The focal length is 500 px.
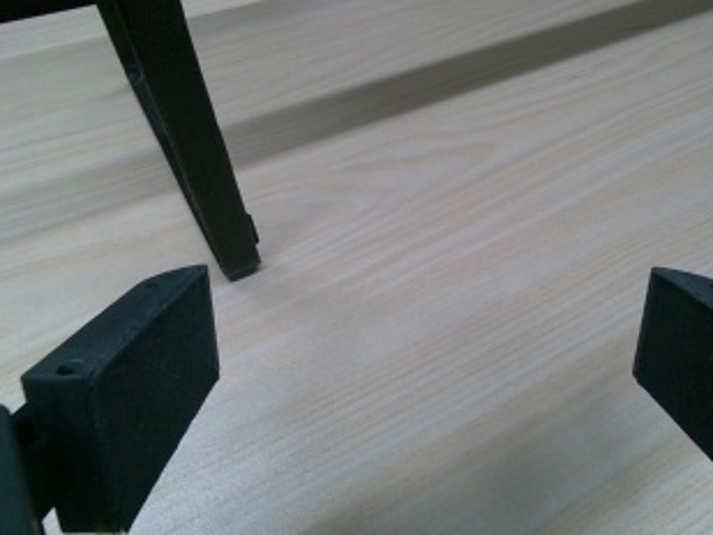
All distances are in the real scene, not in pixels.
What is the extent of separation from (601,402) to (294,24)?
40.9 cm

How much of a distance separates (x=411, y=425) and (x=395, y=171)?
154 millimetres

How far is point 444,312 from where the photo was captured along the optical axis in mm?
214

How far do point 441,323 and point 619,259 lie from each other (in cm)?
9.3

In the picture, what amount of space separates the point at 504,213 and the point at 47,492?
0.752 ft

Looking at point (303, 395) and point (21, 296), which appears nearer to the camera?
point (303, 395)

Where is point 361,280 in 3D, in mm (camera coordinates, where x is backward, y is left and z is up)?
(-231, -3, -6)

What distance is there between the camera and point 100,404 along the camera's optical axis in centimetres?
6.5

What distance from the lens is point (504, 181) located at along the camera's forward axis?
27.3 cm

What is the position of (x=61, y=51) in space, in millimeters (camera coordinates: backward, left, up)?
(-439, 251, 184)

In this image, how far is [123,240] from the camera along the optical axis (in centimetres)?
26.2

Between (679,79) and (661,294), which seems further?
(679,79)

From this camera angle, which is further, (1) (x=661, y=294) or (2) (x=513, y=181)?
(2) (x=513, y=181)

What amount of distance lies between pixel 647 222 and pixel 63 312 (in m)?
0.279

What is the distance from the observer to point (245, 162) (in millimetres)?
303

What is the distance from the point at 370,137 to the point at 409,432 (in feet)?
0.641

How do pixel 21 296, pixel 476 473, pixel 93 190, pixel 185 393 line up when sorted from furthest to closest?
pixel 93 190 → pixel 21 296 → pixel 476 473 → pixel 185 393

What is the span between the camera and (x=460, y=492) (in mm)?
161

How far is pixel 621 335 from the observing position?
19.8cm

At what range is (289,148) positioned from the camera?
0.310 m

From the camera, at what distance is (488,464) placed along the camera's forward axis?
0.547 ft

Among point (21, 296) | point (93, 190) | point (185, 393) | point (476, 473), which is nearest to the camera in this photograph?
point (185, 393)

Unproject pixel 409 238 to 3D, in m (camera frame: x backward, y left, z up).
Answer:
(-0.247, -0.027, 0.014)
